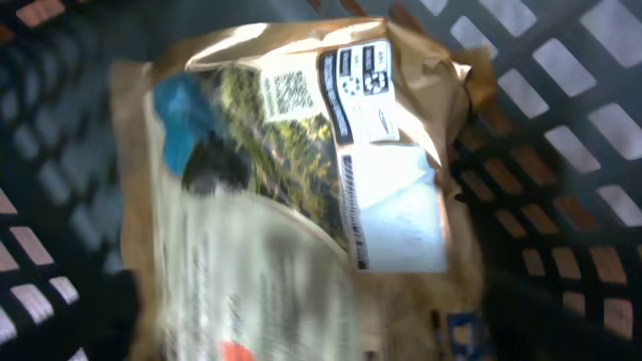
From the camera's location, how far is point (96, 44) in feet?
0.745

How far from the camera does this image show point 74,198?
0.214m

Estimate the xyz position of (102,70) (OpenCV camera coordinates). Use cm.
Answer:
(-15.4, -7.8, 23.1)

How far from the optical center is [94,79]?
0.229m

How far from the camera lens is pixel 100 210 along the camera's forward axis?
215mm

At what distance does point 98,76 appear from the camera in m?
0.230

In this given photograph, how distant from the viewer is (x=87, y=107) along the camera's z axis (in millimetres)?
226

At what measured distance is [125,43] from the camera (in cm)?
23.4

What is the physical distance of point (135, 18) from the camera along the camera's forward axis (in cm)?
23.2

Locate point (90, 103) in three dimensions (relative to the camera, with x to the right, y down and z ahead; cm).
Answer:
(-16.0, -5.3, 22.7)

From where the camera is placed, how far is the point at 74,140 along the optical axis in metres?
0.221
